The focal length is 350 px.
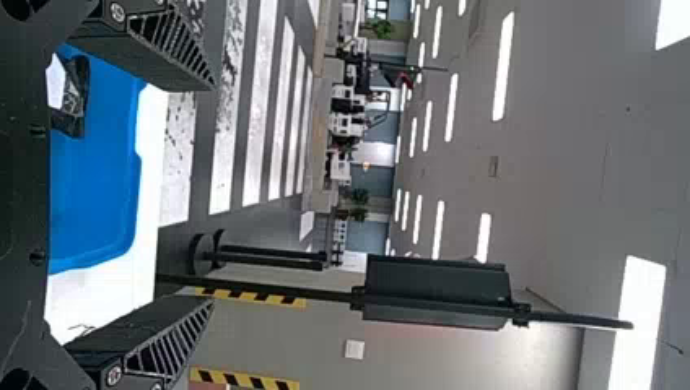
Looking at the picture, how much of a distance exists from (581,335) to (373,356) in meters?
1.438

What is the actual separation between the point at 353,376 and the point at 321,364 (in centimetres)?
24.1

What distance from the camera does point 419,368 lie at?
2.448 meters

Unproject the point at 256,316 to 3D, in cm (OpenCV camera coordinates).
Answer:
(-63.1, 87.1, 247.9)

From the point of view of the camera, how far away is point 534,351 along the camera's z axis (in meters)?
2.417

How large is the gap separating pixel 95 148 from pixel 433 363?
2.551 m

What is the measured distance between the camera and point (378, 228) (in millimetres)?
10368

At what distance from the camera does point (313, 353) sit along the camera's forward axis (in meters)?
2.465

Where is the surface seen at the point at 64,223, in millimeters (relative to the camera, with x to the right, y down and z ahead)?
(-323, 35, 400)

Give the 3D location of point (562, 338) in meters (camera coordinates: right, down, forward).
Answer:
(1.497, 1.011, 2.413)

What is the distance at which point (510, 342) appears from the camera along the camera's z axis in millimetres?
2420

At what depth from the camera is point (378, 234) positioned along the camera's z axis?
34.024 ft

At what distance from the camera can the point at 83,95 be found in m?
0.390

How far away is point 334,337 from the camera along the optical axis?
2.461 m

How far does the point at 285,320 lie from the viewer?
2471 millimetres

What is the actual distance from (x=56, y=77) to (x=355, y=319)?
235.6cm
